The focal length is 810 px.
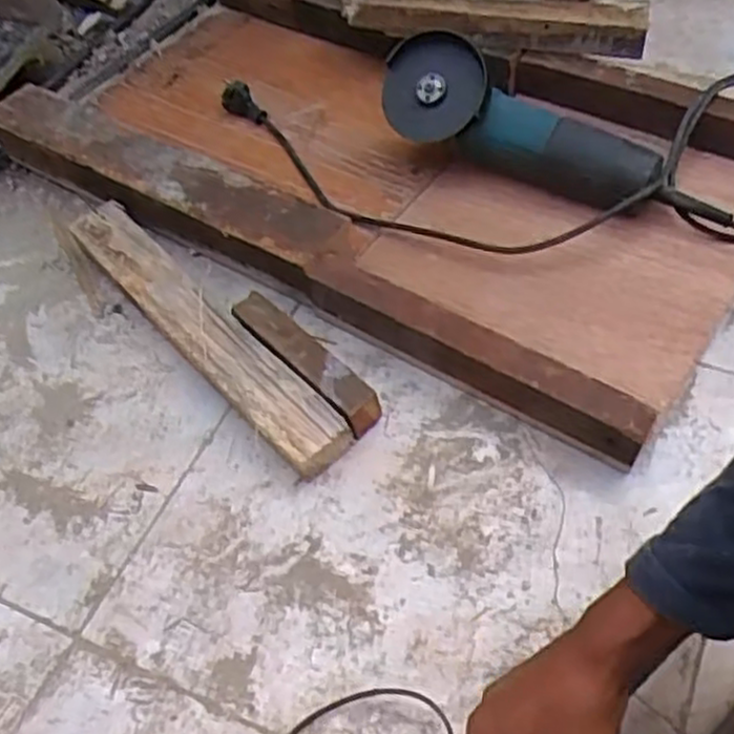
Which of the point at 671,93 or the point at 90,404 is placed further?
the point at 671,93

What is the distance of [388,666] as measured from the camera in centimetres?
54.5

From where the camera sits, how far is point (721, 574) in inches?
14.96

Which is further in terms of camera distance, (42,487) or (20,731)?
(42,487)

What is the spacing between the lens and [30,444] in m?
0.687

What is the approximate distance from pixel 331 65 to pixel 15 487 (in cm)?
62.6

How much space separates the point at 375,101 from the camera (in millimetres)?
941

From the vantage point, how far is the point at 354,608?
1.878ft

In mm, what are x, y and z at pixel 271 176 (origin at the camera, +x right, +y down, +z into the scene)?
(-100, -199, 849)

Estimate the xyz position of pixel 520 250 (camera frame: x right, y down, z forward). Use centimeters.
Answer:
(13.9, -10.6, 73.2)

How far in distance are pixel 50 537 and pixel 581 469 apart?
415mm

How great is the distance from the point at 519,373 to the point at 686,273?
21.6 centimetres

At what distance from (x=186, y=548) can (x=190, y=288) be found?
240 mm

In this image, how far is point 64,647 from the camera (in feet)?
1.894

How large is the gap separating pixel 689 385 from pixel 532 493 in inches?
6.43

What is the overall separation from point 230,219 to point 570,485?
37.7cm

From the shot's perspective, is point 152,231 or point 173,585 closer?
point 173,585

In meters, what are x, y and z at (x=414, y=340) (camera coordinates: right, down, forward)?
(0.039, -0.022, 0.669)

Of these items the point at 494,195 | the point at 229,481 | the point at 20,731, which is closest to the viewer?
the point at 20,731

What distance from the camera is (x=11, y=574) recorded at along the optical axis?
616mm

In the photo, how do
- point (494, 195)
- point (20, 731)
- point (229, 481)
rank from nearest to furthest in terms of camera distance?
1. point (20, 731)
2. point (229, 481)
3. point (494, 195)

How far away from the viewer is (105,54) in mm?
1101

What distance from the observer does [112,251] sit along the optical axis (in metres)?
0.773
